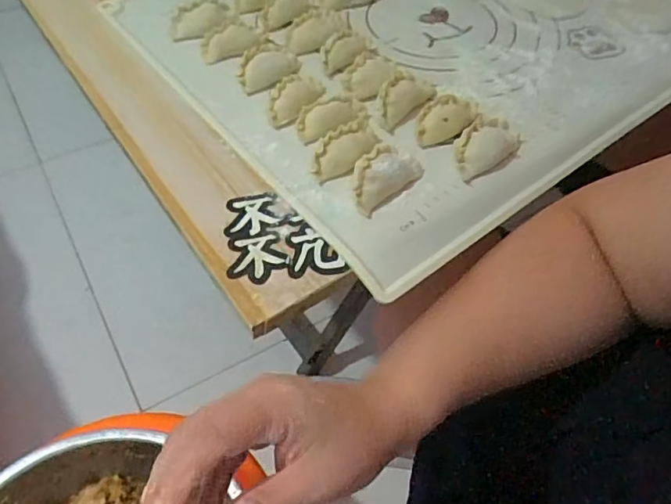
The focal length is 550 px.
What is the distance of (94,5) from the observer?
502 millimetres

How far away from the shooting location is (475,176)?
1.266 feet

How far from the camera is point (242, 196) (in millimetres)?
378

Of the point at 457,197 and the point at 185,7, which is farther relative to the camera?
the point at 185,7

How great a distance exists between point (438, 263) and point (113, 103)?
27.4 cm

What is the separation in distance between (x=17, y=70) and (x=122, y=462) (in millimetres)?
1144

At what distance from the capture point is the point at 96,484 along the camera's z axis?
0.438 m

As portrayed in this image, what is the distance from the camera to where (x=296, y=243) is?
0.354 meters

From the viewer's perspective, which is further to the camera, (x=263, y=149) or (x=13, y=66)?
(x=13, y=66)

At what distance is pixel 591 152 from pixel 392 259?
191 millimetres

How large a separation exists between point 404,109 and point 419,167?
6.0 cm

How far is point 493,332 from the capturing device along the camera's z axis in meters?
0.324

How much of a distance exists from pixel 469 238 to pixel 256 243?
14.1 cm

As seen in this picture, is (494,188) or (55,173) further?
(55,173)

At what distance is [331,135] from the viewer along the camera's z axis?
38.3 cm

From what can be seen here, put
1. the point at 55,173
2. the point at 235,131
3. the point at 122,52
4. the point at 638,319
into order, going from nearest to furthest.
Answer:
the point at 638,319, the point at 235,131, the point at 122,52, the point at 55,173

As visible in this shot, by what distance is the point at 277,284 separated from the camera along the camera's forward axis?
1.095 feet

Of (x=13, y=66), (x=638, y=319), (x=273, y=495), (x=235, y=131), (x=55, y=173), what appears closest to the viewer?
(x=273, y=495)

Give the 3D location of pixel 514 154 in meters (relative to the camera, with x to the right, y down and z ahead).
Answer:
(0.132, -0.072, 0.405)

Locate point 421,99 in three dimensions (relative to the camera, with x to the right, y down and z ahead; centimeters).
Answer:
(6.8, -11.9, 43.2)

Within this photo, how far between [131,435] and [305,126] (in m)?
0.270

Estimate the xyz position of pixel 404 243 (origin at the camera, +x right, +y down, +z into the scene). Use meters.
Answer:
(0.045, -0.006, 0.355)

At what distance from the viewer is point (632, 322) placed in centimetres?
35.9
